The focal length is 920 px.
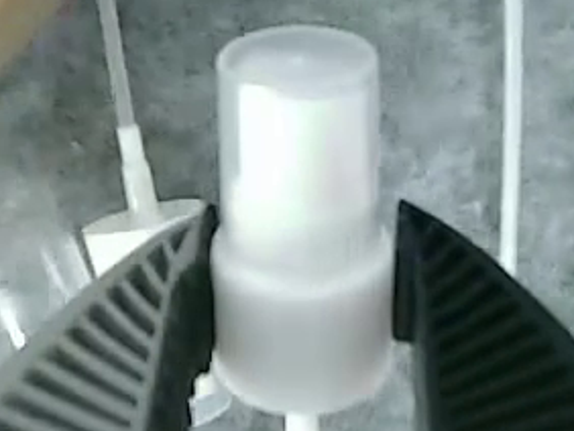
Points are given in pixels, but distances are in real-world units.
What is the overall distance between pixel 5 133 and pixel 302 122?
83mm

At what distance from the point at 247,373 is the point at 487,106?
0.07 meters

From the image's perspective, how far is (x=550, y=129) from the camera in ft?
0.56

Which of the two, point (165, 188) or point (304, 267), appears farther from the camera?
point (165, 188)

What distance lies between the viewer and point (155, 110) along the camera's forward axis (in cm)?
17.2

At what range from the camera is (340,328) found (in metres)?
0.12

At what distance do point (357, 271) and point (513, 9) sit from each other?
0.07 m

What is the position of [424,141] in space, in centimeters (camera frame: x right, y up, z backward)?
(2.6, 1.4, -17.2)

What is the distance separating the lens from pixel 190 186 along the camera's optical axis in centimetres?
17.7

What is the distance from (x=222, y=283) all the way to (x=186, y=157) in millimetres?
56

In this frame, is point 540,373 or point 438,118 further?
point 438,118

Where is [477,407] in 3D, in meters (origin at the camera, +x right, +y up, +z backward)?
(0.020, -0.020, -0.095)

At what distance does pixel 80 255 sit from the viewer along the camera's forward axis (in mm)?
183

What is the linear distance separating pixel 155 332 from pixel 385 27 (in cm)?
8.1

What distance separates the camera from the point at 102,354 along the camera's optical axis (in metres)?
0.10

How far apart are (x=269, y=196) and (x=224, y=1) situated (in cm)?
6.0

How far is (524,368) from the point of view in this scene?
0.324 feet

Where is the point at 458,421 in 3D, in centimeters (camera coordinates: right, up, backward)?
(1.8, -2.1, -9.4)

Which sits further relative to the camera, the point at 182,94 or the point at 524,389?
the point at 182,94

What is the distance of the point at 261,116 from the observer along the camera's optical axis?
114mm

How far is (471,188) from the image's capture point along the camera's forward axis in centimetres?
17.4
